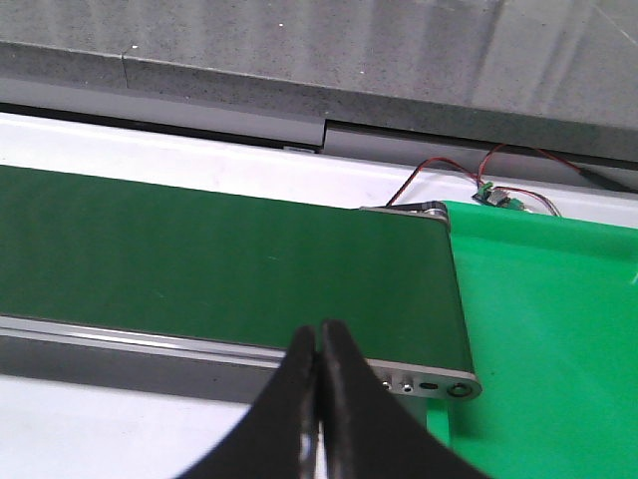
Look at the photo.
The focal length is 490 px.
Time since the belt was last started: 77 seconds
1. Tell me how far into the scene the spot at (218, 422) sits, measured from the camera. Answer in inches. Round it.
13 inches
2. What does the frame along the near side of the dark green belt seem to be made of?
It seems to be made of metal.
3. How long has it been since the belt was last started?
It has been 77 seconds since the belt was last started.
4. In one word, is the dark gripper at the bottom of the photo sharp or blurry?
Blurry
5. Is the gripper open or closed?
It looks closed
